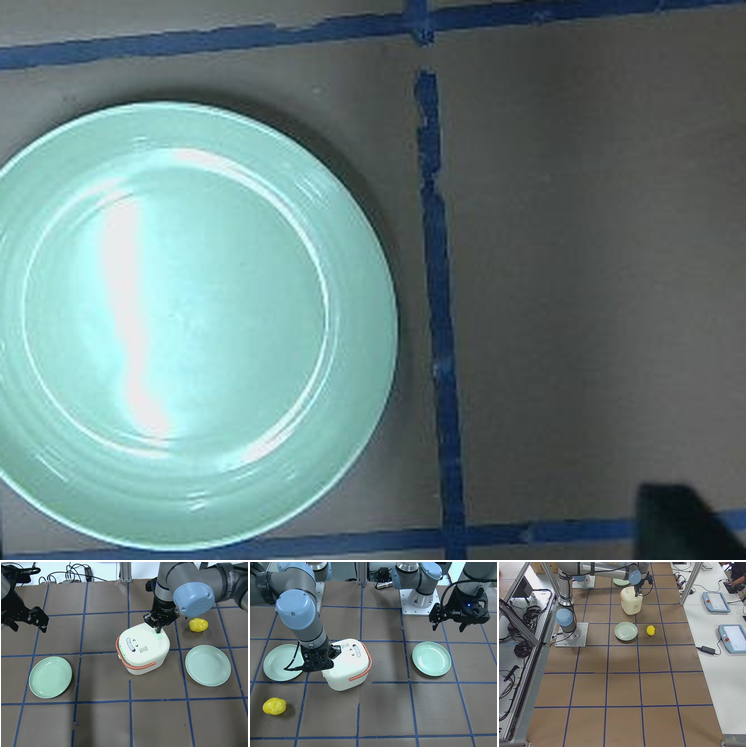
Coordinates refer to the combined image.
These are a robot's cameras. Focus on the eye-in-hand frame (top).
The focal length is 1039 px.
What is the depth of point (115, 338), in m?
0.486
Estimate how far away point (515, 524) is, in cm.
49.1
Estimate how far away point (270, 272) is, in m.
0.479
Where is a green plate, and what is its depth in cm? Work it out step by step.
Pixel: (169, 320)
Endpoints: (167, 102), (167, 550)
Size in pixels = 550 - 102 = 448 px
Real size: about 20.8 cm
Depth = focal length * real size / size in pixels = 1039 * 20.8 / 448 = 48.2 cm
